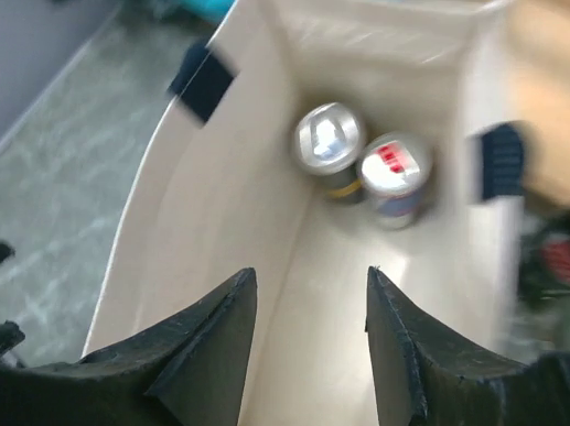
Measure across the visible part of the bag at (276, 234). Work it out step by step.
Actual size ≈ 20.0 cm
Edge pixels: (123, 217), (516, 261)
Size in pixels = sqrt((516 - 123)^2 + (261 - 217)^2) = 395 px
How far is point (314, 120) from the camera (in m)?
0.339
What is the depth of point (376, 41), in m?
0.262
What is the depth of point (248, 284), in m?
0.133
